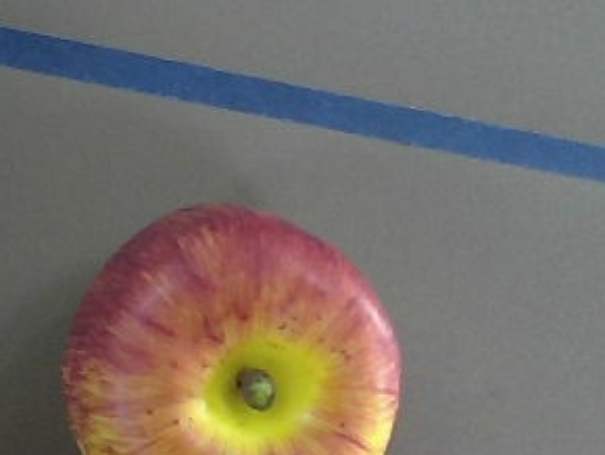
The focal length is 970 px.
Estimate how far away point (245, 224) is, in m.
0.201
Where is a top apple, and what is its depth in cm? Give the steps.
Position in the image: (232, 360)
Edges: (63, 368), (398, 353)
Span in the image = √((398 − 63)² + (368 − 353)²) = 335 px
Actual span ≈ 7.0 cm
Distance from the camera = focal length × actual span / span in the image = 970 × 7.0 / 335 = 20.3 cm
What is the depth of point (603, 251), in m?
0.260
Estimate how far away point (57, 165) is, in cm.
24.0
